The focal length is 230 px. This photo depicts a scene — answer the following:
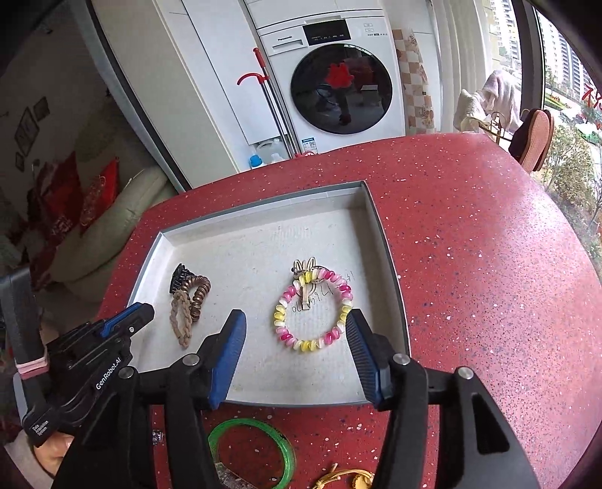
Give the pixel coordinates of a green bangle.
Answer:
[252,448]

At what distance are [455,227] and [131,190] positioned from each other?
42.68 inches

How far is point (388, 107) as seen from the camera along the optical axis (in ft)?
3.014

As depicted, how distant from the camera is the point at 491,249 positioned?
17.4cm

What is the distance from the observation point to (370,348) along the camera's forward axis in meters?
0.084

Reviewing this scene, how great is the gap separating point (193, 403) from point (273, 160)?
47.72 inches

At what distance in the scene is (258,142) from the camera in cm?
116.0

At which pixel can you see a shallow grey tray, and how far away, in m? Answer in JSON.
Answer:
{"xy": [376, 226], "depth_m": 0.202}

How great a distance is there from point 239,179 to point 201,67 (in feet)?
2.648

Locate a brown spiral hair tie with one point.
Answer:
(198, 295)

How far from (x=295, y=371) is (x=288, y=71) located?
1138 mm

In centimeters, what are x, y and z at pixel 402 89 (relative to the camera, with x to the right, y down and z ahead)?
(56.2, -87.3, 87.3)

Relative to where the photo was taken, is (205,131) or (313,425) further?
(205,131)

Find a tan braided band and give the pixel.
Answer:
[181, 320]

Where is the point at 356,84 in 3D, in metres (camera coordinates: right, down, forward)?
(0.295, -0.815, 0.845)

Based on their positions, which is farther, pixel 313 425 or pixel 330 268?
pixel 330 268

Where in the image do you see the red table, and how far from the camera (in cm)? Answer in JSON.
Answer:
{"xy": [470, 263], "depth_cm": 17.5}

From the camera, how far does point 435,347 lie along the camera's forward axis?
14.7cm

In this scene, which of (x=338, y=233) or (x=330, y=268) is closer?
(x=330, y=268)

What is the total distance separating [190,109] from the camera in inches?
27.83

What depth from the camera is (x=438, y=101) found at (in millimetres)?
890

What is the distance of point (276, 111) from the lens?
82.4cm
